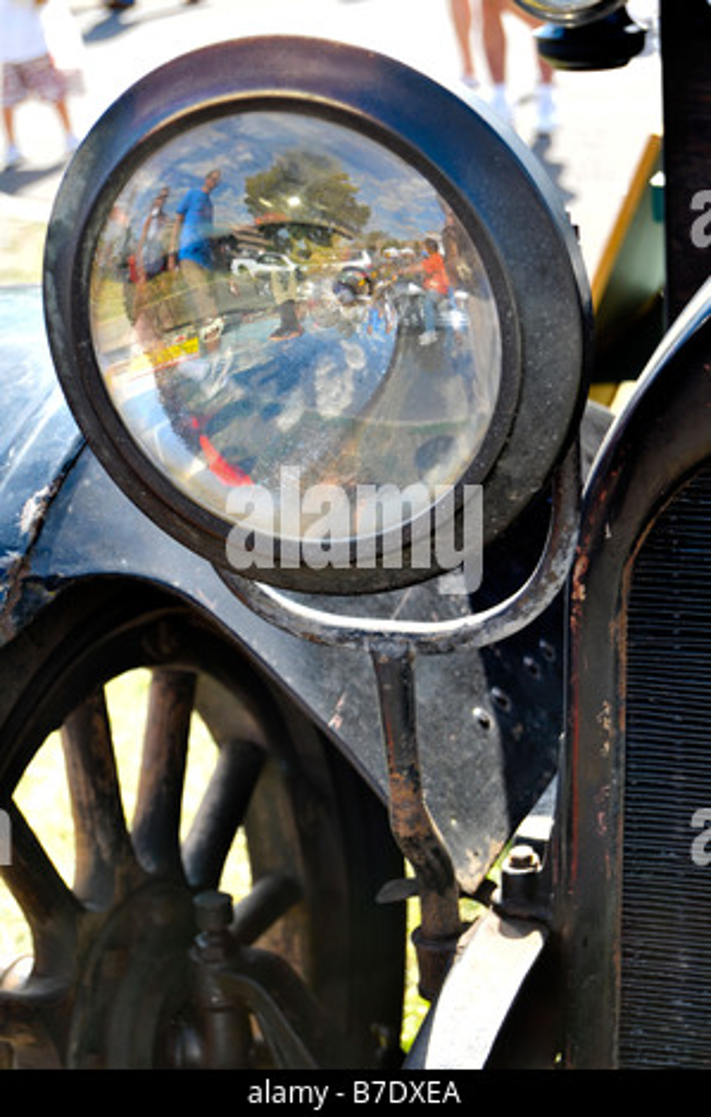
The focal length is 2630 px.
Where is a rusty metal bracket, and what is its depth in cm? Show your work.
Pixel: (400, 699)
Endpoints: (424, 994), (576, 443)
Apparent size = √((576 - 424)² + (994 - 443)²) = 572 px
True size ≈ 30.4 cm
Depth = focal length · true size / apparent size = 2630 · 30.4 / 572 = 139.8 cm
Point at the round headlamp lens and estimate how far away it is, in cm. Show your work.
Pixel: (291, 319)
Endpoints: (124, 191), (476, 452)
Apparent size = √((476 - 124)² + (452 - 191)²) = 438 px
True size ≈ 21.6 cm
Depth = focal length · true size / apparent size = 2630 · 21.6 / 438 = 129.7 cm
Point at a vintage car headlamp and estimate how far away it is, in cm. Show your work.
Pixel: (312, 310)
Endpoints: (117, 105), (512, 519)
Apparent size = √((512 - 117)² + (519 - 105)²) = 572 px
True size ≈ 27.9 cm
Depth = focal length · true size / apparent size = 2630 · 27.9 / 572 = 128.3 cm
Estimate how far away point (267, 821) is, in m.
1.85
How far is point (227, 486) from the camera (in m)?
1.33
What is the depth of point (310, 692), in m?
1.56
